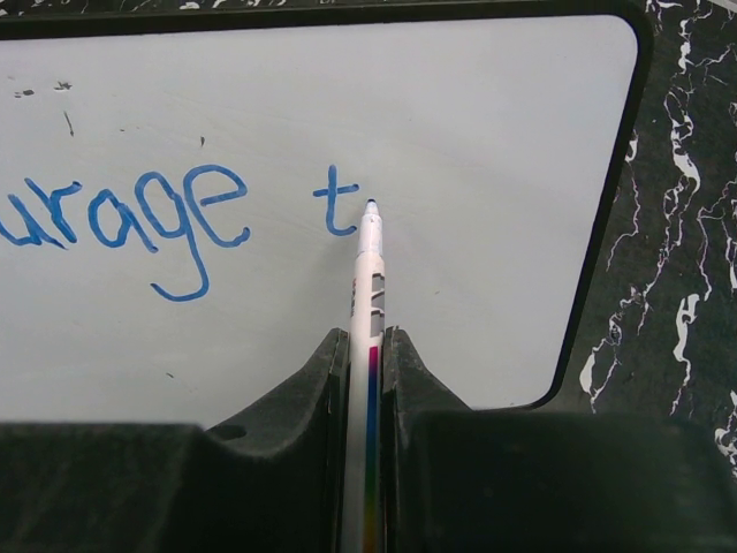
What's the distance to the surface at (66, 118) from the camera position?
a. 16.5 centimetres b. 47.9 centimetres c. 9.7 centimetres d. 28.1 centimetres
a.
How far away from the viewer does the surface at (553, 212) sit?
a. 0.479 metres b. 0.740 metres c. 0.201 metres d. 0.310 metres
c.
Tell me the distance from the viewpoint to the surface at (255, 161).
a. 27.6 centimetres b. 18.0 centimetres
b.
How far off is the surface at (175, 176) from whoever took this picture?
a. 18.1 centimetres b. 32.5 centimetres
a.
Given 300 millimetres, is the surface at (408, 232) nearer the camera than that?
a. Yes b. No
a.
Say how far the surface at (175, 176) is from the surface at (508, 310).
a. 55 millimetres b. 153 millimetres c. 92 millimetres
b.
